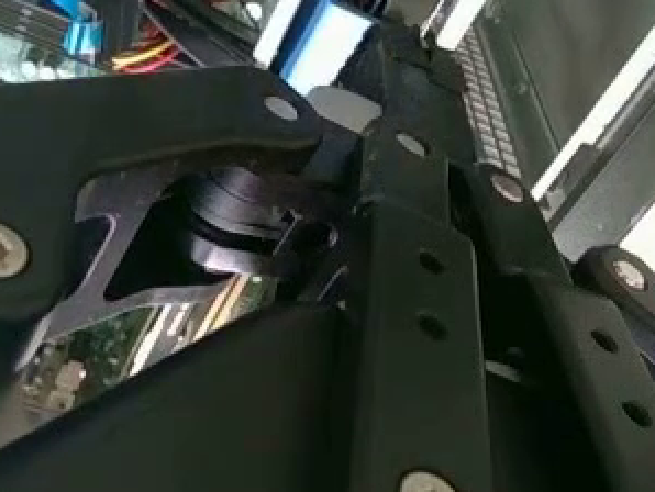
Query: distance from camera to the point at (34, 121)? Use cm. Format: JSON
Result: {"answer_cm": 8.7}
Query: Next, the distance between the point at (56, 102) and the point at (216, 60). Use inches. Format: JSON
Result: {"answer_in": 7.9}
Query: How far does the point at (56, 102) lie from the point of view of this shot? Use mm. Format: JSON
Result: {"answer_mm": 91}
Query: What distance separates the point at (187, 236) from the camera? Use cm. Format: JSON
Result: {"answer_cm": 11.0}
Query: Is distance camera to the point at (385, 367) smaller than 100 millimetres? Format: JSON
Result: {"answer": true}
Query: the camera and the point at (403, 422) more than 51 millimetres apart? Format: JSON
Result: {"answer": true}
